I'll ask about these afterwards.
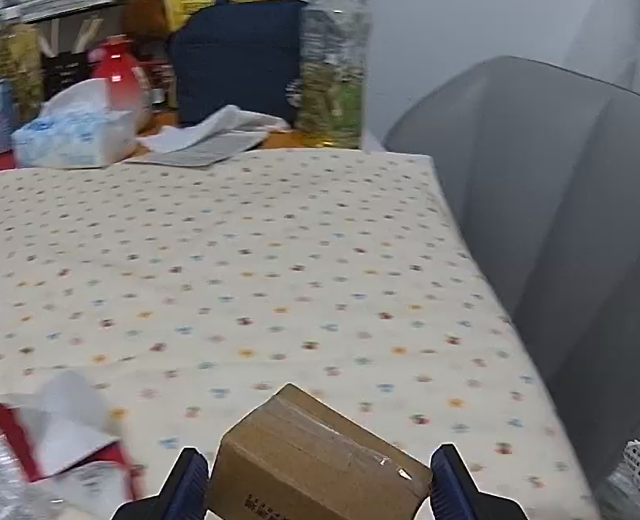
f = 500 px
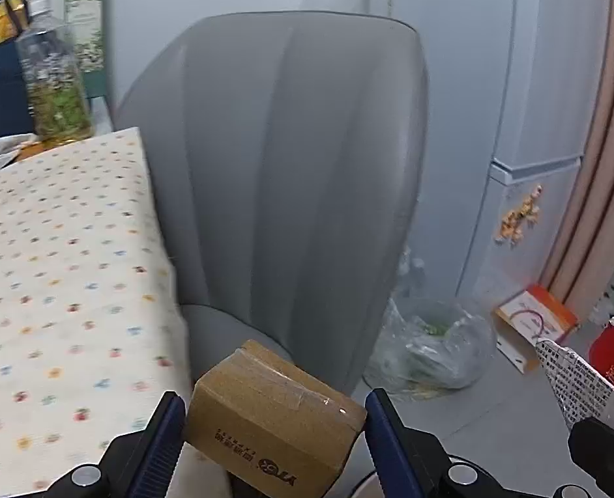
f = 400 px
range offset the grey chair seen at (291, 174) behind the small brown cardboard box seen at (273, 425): 39.5 centimetres
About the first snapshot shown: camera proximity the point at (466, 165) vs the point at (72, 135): the point at (72, 135)
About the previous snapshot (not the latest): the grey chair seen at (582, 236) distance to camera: 52.7 centimetres
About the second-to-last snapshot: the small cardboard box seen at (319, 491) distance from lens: 9.4 centimetres
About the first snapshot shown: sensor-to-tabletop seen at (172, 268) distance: 35.5 centimetres
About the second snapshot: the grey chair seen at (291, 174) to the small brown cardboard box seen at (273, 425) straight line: 41.9 centimetres
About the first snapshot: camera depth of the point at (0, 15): 69.8 centimetres
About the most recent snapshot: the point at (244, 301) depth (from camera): 62.1 centimetres
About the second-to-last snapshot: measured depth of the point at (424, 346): 29.6 centimetres
